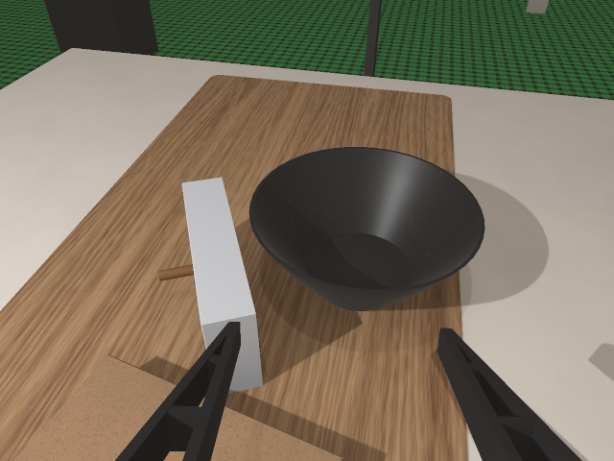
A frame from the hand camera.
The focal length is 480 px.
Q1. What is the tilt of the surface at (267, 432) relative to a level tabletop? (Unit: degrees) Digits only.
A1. 0

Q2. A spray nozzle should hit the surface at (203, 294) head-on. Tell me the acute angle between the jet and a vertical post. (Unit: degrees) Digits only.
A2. 0

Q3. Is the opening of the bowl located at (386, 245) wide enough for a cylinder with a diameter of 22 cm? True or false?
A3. False

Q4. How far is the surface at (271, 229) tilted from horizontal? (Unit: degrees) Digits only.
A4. 58

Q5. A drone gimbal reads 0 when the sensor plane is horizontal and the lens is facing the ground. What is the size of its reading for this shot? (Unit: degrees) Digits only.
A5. 50

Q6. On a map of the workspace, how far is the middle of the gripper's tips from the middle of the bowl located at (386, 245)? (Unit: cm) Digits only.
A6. 12

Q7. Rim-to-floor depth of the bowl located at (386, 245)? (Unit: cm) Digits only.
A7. 5

